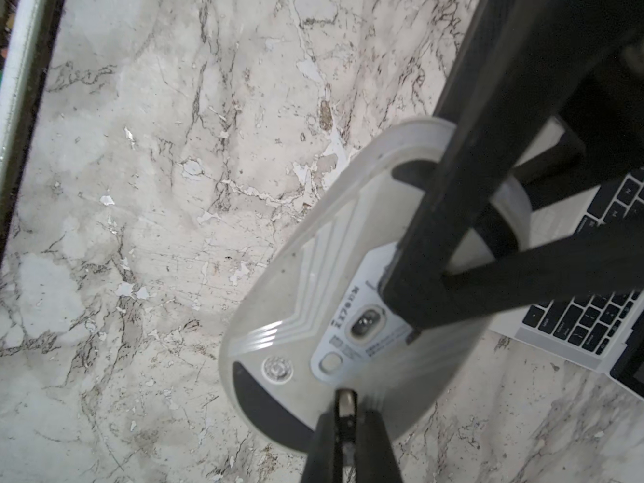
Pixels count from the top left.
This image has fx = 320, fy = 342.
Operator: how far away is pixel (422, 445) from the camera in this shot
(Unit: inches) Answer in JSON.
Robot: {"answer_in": 12.1}
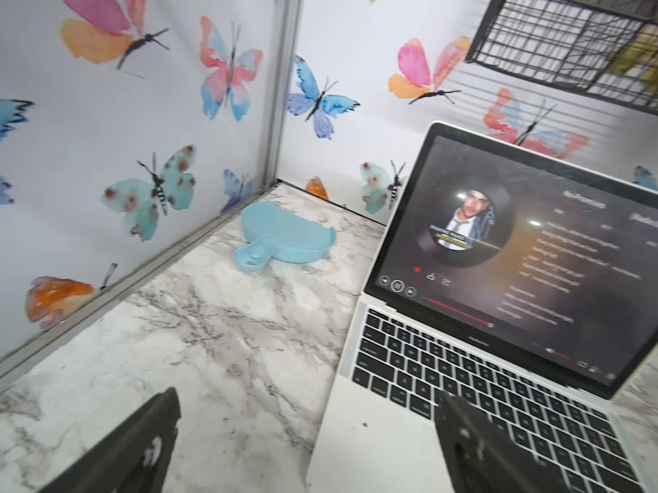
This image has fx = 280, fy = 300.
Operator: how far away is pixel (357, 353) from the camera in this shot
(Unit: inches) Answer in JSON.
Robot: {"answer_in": 11.5}
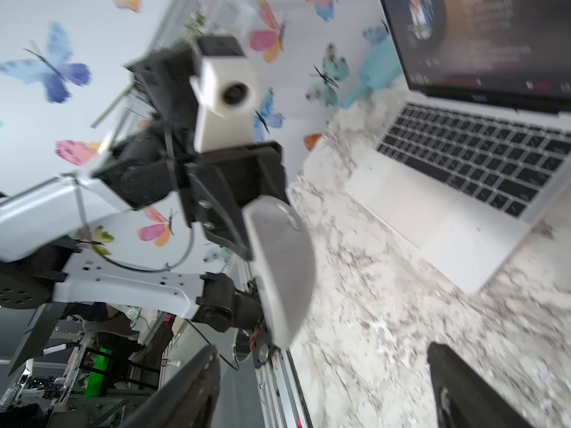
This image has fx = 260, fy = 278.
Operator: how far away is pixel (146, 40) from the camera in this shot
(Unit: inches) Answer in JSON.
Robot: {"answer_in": 23.4}
